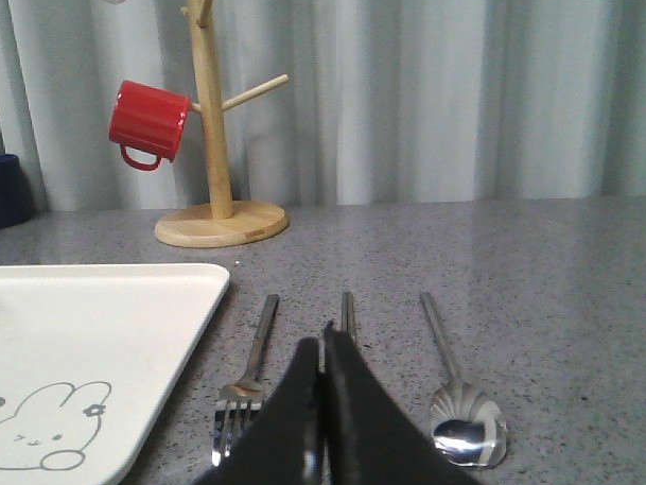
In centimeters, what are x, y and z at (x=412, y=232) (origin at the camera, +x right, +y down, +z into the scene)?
(9.6, -1.0, 56.2)

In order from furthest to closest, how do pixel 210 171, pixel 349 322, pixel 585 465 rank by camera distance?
pixel 210 171 > pixel 349 322 > pixel 585 465

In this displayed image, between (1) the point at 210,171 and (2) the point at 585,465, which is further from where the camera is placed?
(1) the point at 210,171

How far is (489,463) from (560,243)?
1.080ft

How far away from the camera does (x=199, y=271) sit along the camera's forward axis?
1.481 feet

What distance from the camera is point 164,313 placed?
0.40 meters

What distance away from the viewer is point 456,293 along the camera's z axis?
1.369ft

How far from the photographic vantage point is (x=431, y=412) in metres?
0.28

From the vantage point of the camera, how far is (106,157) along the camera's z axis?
0.69m

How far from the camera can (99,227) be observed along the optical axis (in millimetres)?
612

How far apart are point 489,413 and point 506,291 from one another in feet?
0.57

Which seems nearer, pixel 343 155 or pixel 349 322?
pixel 349 322

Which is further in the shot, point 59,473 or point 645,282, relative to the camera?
point 645,282

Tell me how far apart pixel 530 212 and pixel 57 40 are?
60.5 cm

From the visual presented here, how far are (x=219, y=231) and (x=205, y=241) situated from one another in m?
0.02

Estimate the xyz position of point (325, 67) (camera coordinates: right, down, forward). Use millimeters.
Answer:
(3, -212, 631)

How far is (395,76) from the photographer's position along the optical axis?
2.093 feet

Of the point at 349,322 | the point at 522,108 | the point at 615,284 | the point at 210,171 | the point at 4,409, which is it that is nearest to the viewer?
the point at 4,409

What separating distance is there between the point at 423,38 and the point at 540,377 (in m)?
0.45

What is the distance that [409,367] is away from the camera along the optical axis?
1.055 ft

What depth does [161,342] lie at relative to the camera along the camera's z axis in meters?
0.36

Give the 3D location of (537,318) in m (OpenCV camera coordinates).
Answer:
(0.151, 0.054, 0.374)

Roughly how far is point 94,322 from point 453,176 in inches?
18.16
